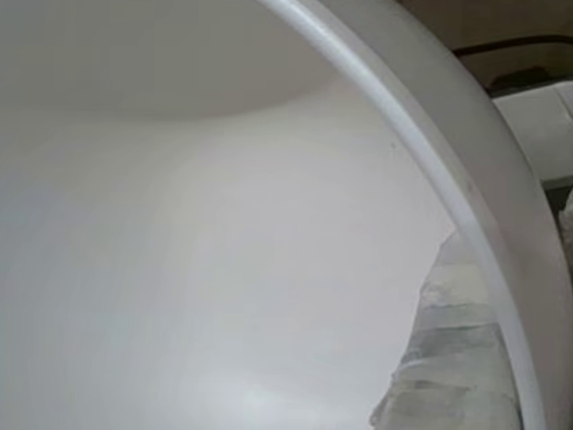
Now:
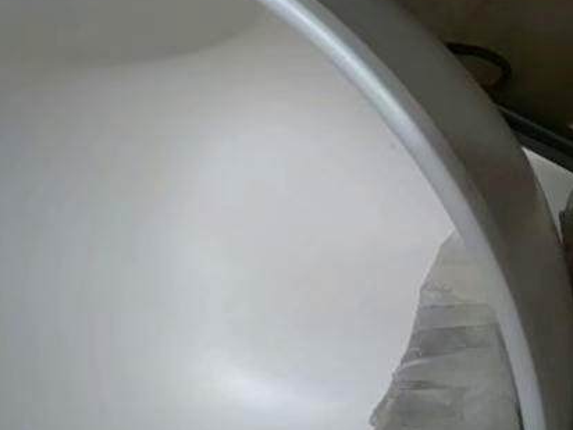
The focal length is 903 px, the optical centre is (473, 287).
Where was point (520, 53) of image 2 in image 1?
out of view
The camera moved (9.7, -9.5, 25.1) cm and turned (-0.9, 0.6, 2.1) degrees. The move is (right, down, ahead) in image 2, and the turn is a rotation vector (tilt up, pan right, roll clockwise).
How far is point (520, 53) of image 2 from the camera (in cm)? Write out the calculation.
Match in image 1: out of view, so can't triangulate
Estimated depth ~ 81.5 cm
